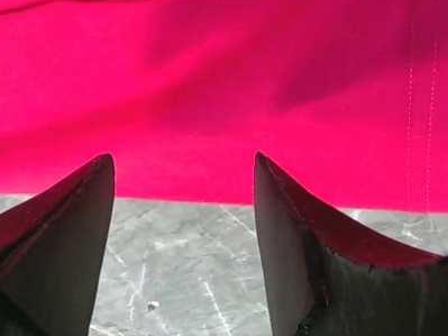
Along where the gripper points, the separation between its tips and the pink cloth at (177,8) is 0.035 m.
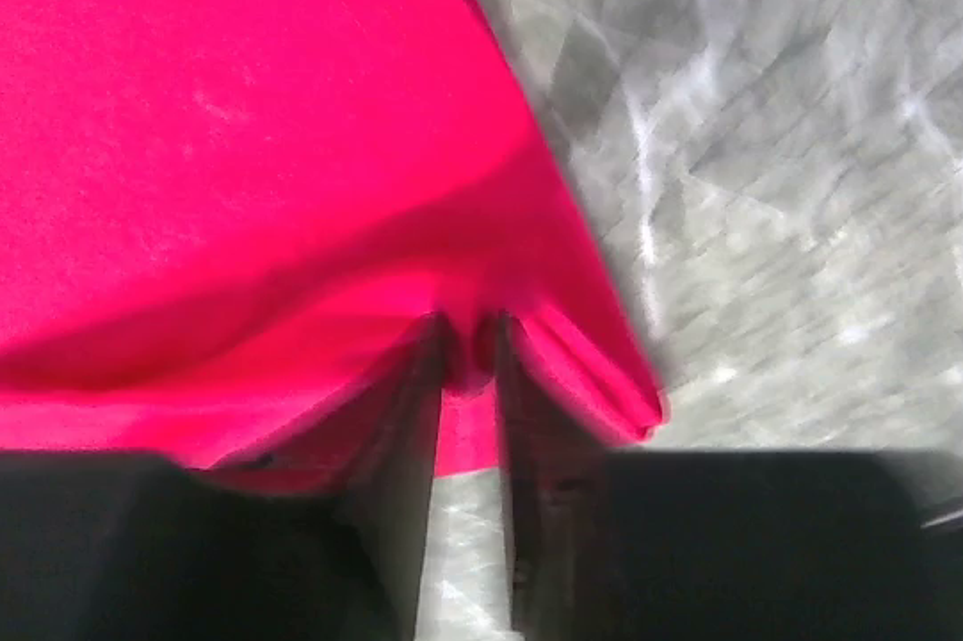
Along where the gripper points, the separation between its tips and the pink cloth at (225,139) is 0.037 m.
